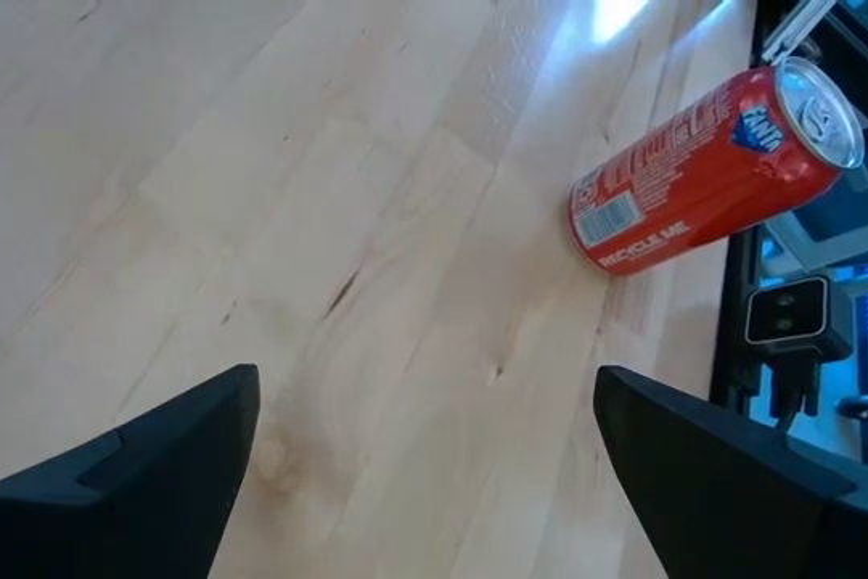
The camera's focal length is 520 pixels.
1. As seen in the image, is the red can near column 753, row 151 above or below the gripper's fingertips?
Above.
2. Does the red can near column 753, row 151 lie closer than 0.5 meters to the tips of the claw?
Yes.
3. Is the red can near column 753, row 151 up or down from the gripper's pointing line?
Up.
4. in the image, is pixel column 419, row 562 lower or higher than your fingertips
Lower.
